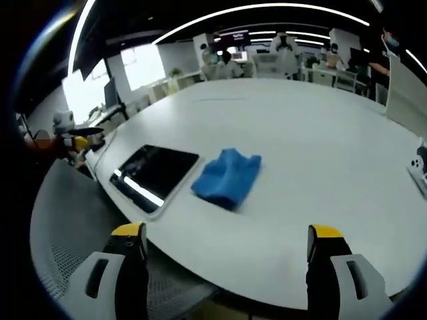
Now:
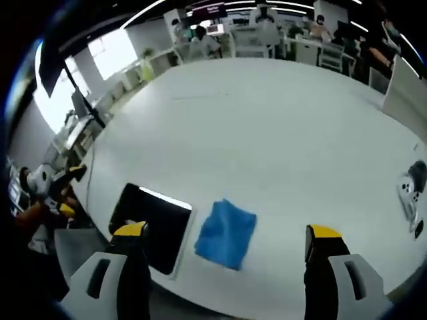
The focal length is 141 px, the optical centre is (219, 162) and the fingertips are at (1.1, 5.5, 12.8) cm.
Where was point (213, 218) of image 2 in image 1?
[218, 160]
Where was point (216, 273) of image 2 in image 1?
[210, 213]
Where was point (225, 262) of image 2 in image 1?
[223, 200]
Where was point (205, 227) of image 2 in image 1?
[207, 167]
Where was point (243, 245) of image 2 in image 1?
[246, 184]
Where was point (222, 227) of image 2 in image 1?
[226, 166]
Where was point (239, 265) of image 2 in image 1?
[239, 205]
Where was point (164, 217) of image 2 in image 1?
[169, 163]
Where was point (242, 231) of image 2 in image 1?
[245, 169]
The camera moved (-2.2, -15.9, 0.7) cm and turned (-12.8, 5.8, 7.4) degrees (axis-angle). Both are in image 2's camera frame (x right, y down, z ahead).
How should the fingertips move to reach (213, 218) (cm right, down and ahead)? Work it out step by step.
Match in image 1: (218, 160)
Lens distortion: small
Without the rotation = (218, 160) rotated by (12.8, -5.8, -7.4) degrees = (201, 129)
Parallax in y = 129 - 218 = -89 px
Pixels from centre = 129 - 162 = -33 px
Depth = (focal length * move down - pixels from centre * move ahead) / parallax = (141 * (-15.9) - (-33) * 0.7) / (-89) = (-2241.9 - (-23.1)) / (-89) = -2218.8 / (-89) = 24.9 cm
Right of the camera ≈ -1.3 cm
Down from the camera ≈ 10.5 cm
From the fingertips = (right, down, depth) - fingertips = (-1.3, 10.5, 24.9) - (1.1, 5.5, 12.8) = (-2.4, 5.0, 12.1) cm
Is that point where the fingertips would close? no
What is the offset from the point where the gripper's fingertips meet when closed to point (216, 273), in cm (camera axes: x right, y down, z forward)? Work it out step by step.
Match in image 1: (210, 213)
Lens distortion: too large to triangulate
Depth ≈ 18.9 cm
Right of the camera ≈ -0.6 cm
Down from the camera ≈ 19.4 cm
From the fingertips = (right, down, depth) - fingertips = (-0.6, 19.4, 18.9) - (1.1, 5.5, 12.8) = (-1.7, 13.9, 6.1) cm
Is that point where the fingertips would close? no
